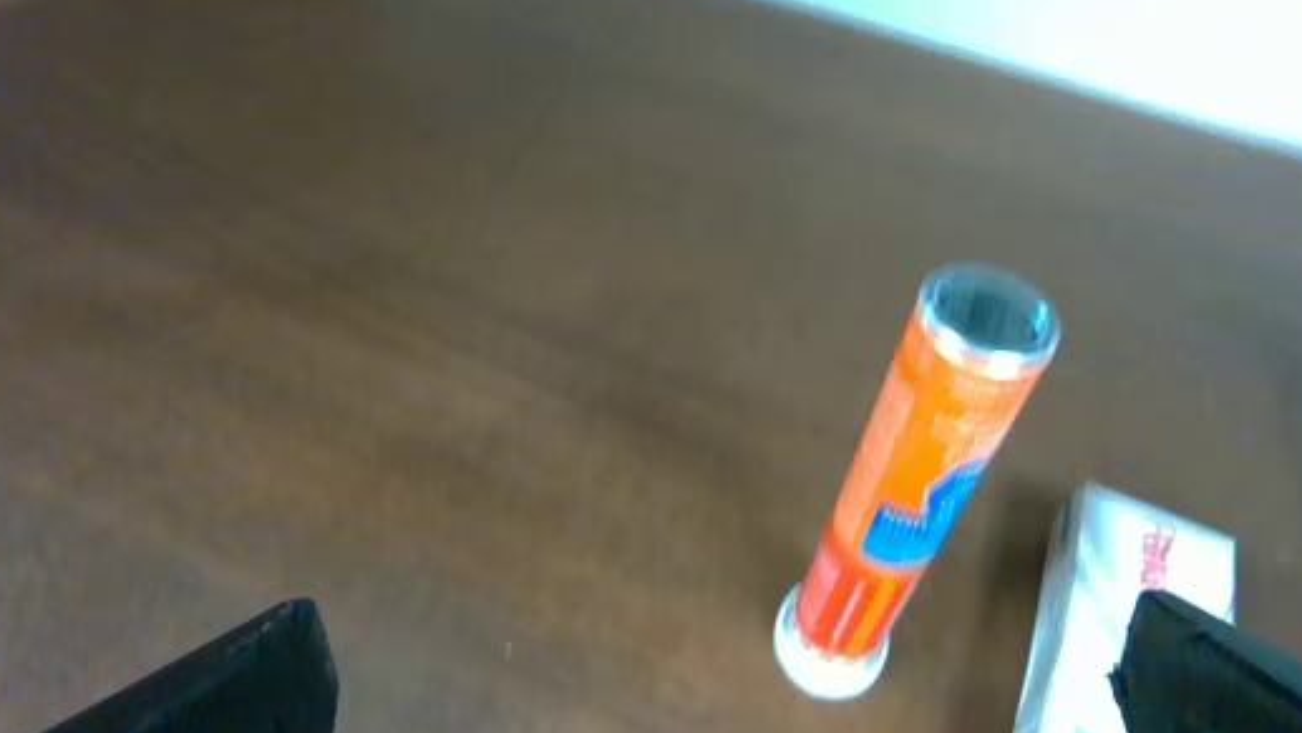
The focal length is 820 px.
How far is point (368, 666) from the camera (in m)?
0.23
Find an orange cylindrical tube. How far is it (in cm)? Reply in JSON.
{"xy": [975, 351], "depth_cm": 15.1}
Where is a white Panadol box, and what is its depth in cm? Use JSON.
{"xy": [1126, 550], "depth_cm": 25.9}
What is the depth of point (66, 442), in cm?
26.6
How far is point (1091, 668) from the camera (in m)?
0.23
